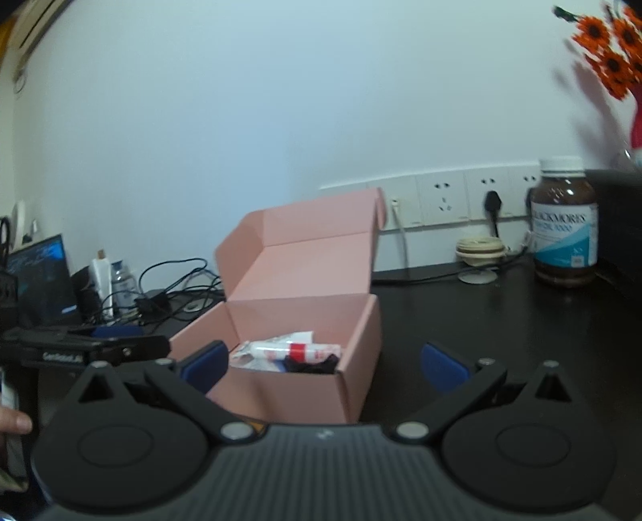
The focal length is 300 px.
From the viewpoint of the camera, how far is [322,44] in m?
0.424

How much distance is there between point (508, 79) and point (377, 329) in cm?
49.2

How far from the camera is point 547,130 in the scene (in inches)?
14.57

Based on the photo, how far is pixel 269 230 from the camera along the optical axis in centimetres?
40.4

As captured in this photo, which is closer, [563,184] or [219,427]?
[219,427]

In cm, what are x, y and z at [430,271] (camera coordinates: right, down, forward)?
(17.0, -0.4, 45.1)

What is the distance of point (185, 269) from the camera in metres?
0.625

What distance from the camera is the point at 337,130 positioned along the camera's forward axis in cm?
47.0

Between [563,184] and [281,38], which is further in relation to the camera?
[281,38]

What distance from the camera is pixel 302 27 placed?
41.8 centimetres

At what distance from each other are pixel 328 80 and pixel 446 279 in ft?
1.277

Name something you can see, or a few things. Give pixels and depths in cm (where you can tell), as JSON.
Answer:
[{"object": "wall socket strip", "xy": [441, 200], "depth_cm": 45.6}, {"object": "pink cardboard box", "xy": [353, 385], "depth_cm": 18.1}, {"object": "red band", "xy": [297, 350]}, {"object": "brown supplement jar", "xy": [564, 235], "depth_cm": 26.1}]

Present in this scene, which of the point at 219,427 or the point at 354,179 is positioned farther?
the point at 354,179

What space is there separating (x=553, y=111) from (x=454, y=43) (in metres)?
0.218

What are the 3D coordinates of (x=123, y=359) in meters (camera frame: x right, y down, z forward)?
(-0.139, 0.060, 0.167)

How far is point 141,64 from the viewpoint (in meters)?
0.498

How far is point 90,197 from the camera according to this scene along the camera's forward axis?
64.7cm

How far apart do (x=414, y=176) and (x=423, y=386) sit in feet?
1.173
